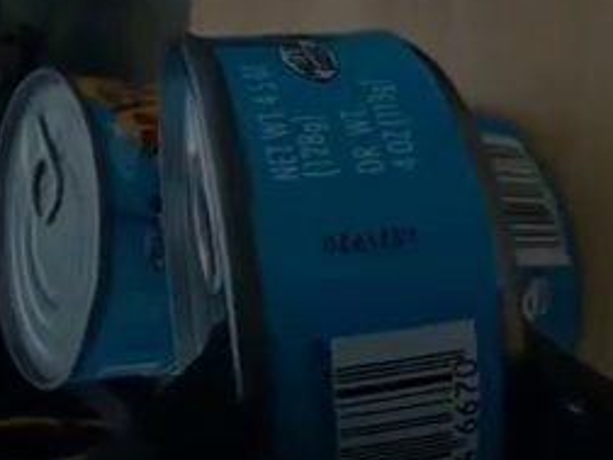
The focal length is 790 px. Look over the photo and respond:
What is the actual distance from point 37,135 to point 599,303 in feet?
0.513

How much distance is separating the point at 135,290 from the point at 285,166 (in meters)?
0.114

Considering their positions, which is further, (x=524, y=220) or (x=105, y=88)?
(x=105, y=88)

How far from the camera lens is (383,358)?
84 millimetres

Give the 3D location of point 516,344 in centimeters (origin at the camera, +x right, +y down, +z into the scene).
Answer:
(2.4, 1.3, 8.8)

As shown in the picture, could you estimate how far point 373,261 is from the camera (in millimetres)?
85

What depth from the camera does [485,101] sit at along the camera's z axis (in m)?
0.169

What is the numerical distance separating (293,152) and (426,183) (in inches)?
0.61

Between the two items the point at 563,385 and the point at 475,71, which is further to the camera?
the point at 475,71

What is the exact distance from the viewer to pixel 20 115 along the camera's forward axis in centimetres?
23.4

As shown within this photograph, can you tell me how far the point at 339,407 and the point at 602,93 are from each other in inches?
3.62

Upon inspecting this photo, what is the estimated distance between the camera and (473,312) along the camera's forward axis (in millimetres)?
87

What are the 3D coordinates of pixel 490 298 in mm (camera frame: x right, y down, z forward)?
(20, 8, 87)

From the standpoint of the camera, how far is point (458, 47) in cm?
17.5

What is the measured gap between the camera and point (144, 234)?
19.1 centimetres

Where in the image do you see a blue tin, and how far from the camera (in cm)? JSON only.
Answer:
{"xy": [346, 298], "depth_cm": 8.4}

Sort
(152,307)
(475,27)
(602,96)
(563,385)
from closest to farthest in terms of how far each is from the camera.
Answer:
(563,385) < (602,96) < (475,27) < (152,307)

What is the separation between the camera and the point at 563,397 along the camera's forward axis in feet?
0.269
